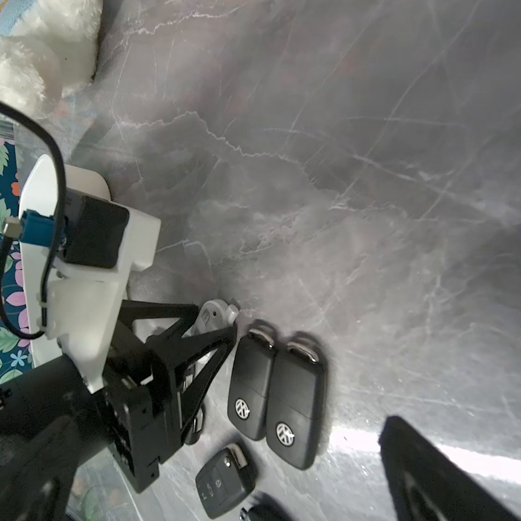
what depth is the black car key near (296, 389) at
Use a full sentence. The picture puts the black car key near (296, 389) at a depth of 0.185 meters.
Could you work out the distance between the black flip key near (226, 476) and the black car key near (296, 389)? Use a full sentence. The straight-line distance between the black flip key near (226, 476) and the black car key near (296, 389) is 0.096 meters.
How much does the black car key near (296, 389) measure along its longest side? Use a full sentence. The estimate for the length of the black car key near (296, 389) is 0.069 meters.
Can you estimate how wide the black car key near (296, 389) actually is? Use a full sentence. The black car key near (296, 389) is approximately 0.033 meters in width.
